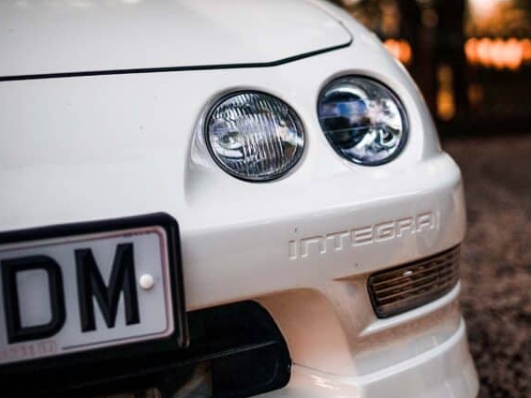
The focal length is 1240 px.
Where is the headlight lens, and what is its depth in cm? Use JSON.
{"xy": [254, 136], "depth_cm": 122.0}
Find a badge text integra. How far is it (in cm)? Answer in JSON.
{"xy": [361, 236], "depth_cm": 119.5}
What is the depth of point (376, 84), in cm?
131.0
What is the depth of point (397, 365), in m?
1.237
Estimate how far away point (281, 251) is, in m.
1.153
